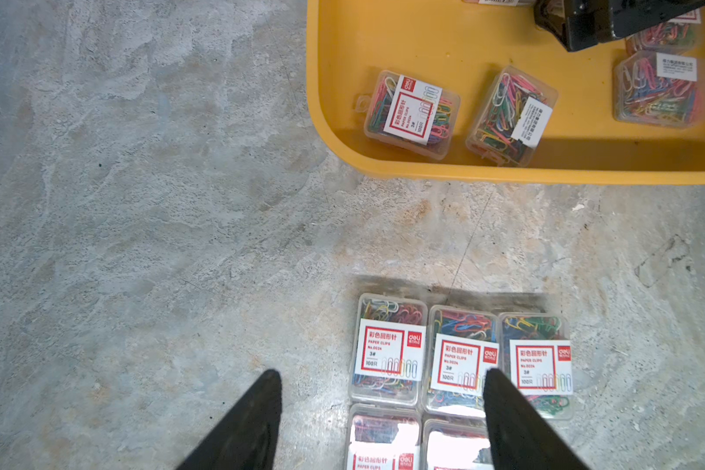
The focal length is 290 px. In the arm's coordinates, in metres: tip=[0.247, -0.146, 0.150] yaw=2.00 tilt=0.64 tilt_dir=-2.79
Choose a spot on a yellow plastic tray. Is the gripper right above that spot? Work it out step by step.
Yellow plastic tray: at (391, 18)
Where the gripper would land: (372, 316)
Gap right in the picture: about 0.018 m
Gap up in the picture: about 0.245 m
Picture right, in the arm's axes = (cos(yaw), sin(yaw)) = (cos(2.00), sin(2.00)) = (-0.416, 0.909)
Picture up, in the arm's axes = (-sin(yaw), cos(yaw)) = (-0.909, -0.416)
Move = gap right * picture right + gap up * picture up = 0.018 * (-0.416, 0.909) + 0.245 * (-0.909, -0.416) = (-0.230, -0.086) m
Goal = tip + move = (0.247, -0.146) + (-0.230, -0.086) = (0.017, -0.232) m
Length of the move = sqrt((-0.230)^2 + (-0.086)^2) = 0.246 m
Lined up (within 0.02 m)? 0.246 >= 0.02, so no
